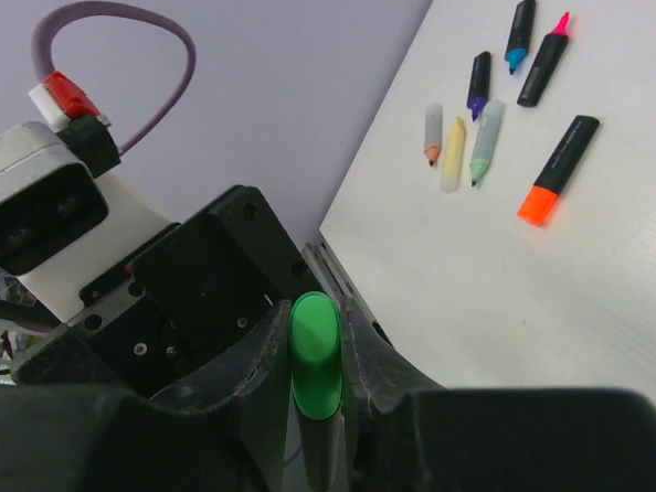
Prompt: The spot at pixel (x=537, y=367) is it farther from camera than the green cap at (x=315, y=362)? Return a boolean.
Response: True

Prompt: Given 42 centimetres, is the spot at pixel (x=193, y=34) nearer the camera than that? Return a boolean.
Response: False

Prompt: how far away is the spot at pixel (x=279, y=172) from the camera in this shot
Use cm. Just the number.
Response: 80.9

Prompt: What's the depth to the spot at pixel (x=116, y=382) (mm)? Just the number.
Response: 161

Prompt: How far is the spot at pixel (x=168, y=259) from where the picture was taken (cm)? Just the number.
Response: 18.0

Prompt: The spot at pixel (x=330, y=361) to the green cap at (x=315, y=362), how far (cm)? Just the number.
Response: 0.4

